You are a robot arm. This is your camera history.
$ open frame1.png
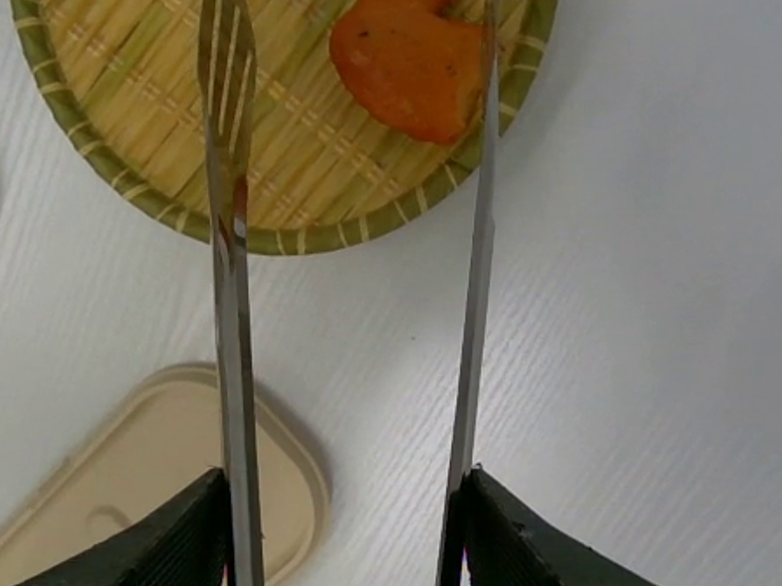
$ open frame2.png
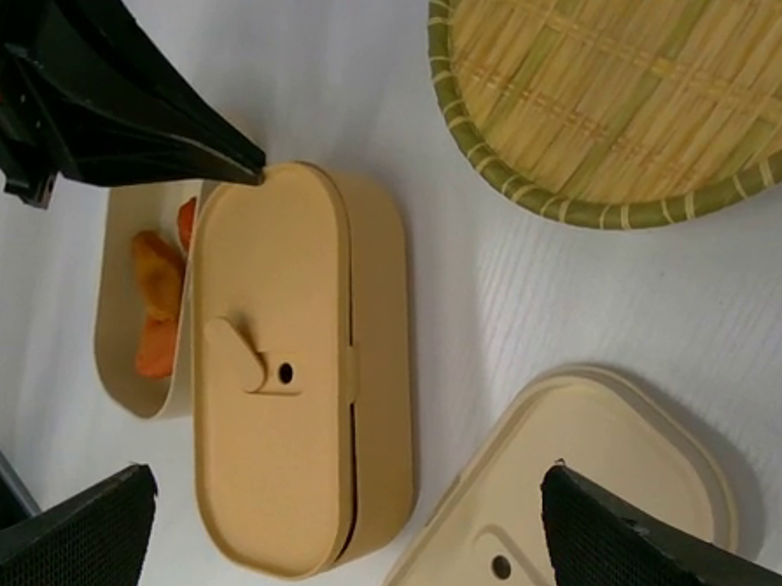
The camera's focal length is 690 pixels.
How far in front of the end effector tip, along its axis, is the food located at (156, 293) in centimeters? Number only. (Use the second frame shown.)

23.6

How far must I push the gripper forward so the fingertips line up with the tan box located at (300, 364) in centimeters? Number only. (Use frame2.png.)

12.6

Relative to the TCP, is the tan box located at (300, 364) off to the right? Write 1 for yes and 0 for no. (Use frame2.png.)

0

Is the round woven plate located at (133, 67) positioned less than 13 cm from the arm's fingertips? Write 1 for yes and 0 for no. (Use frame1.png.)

0

